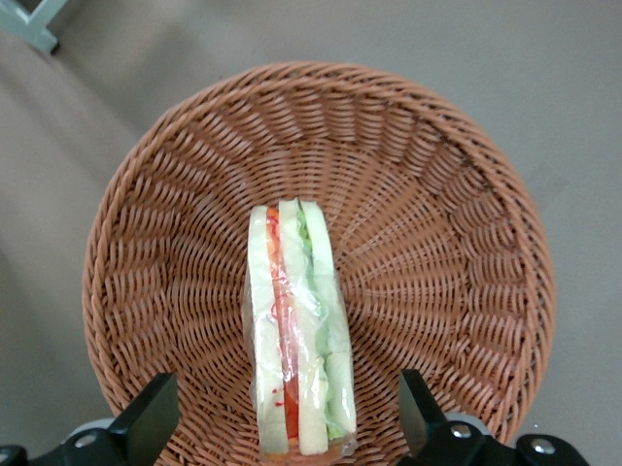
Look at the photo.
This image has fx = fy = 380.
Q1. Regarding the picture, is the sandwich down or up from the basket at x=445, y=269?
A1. down

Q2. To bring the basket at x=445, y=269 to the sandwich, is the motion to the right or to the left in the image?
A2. left

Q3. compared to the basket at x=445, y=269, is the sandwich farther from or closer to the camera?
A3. closer

